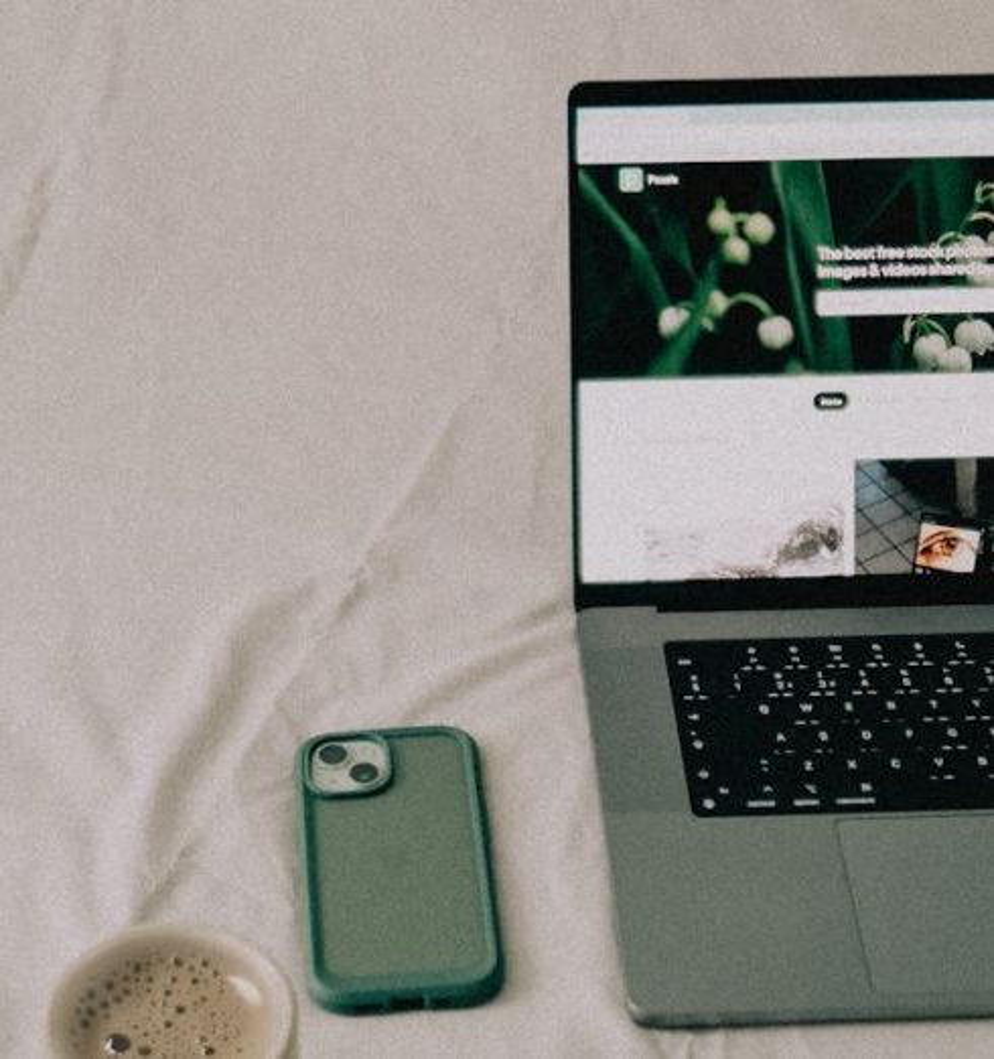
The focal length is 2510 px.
(1) distance from camera to the smartphone near [396, 871]? I need it in centimeters.
Solution: 108.9 cm
(2) Compute the depth of the white cup near [171, 999] in camera coordinates. I need it in centimeters.
Solution: 90.6 cm
(3) What's the distance from my viewpoint to the spot at [954, 889]? I need it in centimeters.
Solution: 108.3 cm
(4) Can you tell how far the spot at [100, 769] is from the camera? I need it in centimeters.
Solution: 115.5 cm
(5) Which is closer to where the photo was taken from, the spot at [301, 321] or the spot at [542, 700]?
Solution: the spot at [542, 700]
(6) Based on this photo, what's the distance between the white cup near [171, 999] and the smartphone near [396, 871]? I need it in centimeters.
Solution: 19.8 cm
